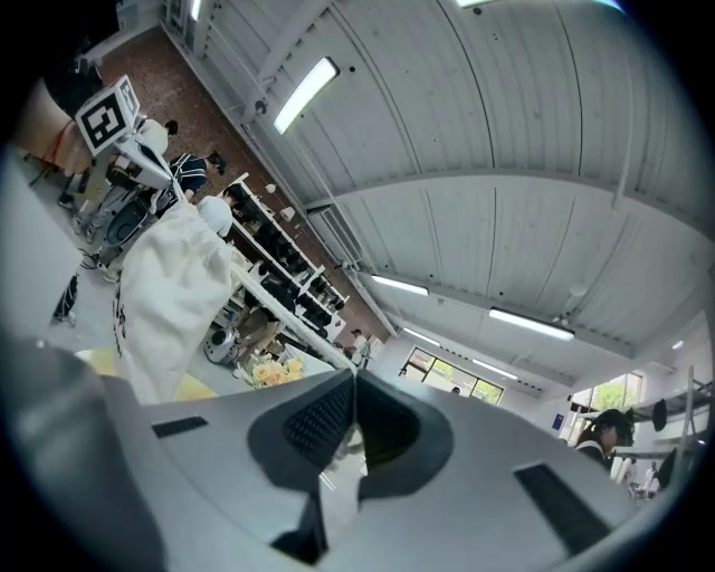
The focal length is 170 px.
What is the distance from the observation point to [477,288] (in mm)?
2293

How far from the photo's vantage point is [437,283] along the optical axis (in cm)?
287.6

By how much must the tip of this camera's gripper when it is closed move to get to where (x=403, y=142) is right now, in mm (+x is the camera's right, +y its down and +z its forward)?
(434, -1486, 1218)

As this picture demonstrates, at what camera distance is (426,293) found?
265.9 cm

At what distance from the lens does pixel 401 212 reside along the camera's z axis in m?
2.138

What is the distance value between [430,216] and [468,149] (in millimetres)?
904

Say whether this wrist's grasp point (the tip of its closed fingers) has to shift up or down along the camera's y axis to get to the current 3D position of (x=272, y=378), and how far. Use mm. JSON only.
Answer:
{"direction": "down", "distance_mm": 153}

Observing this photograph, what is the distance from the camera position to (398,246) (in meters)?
2.772

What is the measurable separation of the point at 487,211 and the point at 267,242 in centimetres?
291.0

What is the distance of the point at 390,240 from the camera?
9.118 ft

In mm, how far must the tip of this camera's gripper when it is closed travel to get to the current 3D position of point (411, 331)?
4963

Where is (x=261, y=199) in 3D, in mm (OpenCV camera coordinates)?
(-1775, -1592, 2570)

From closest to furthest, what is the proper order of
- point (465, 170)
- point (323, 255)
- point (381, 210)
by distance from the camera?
1. point (465, 170)
2. point (381, 210)
3. point (323, 255)

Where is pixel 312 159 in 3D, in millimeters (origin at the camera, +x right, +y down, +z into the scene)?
(-754, -2008, 2196)

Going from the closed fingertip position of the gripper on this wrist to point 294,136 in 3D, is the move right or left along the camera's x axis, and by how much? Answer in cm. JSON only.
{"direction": "left", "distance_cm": 87.7}

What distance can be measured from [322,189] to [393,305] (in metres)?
3.475

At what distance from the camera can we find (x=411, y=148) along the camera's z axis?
1.330 m

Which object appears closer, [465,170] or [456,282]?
[465,170]

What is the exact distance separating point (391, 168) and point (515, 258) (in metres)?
1.761

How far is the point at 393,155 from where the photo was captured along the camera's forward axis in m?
1.514

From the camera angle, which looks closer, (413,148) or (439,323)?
(413,148)

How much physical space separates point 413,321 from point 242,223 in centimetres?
446.0

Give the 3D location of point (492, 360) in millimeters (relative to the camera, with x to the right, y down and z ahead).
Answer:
(3140, 1736, 3223)

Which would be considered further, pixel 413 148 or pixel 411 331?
pixel 411 331

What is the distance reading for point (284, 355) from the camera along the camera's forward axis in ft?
4.788

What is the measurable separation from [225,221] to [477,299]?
3598 mm

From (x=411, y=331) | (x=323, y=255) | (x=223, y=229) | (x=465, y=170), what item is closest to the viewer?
(x=465, y=170)
